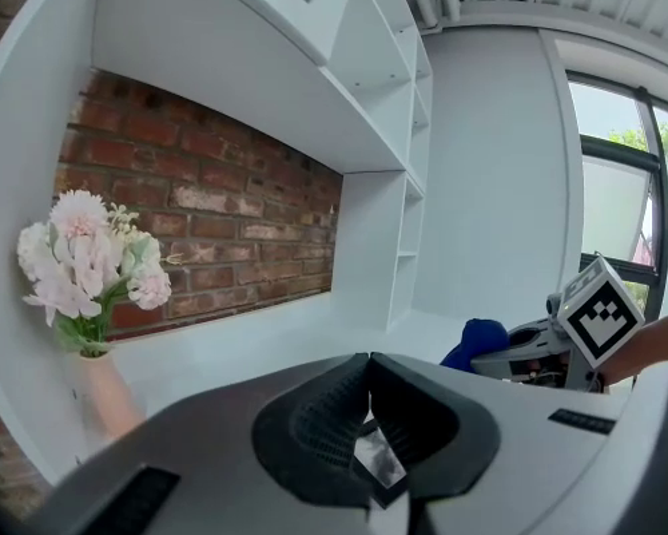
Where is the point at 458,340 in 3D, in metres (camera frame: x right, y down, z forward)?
(0.402, 0.249, 0.570)

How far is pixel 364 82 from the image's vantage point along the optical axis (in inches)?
20.67

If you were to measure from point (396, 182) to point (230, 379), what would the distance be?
64.1cm

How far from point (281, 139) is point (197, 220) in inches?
10.85

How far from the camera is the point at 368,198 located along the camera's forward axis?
0.614 metres

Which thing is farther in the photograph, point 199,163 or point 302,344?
point 302,344

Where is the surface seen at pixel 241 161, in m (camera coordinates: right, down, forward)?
(-0.242, -0.262, 0.460)

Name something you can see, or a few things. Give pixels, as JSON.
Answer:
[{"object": "slim pink vase", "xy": [102, 393]}]

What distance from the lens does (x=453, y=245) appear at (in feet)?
2.493

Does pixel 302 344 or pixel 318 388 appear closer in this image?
pixel 318 388

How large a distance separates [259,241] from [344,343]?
36.5 centimetres

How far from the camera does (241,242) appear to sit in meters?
0.515

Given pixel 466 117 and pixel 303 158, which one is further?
pixel 466 117

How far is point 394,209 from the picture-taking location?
567 millimetres

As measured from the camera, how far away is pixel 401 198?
552mm

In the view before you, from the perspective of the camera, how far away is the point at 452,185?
73.5cm

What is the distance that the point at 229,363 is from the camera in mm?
400

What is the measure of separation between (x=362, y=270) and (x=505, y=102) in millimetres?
1185
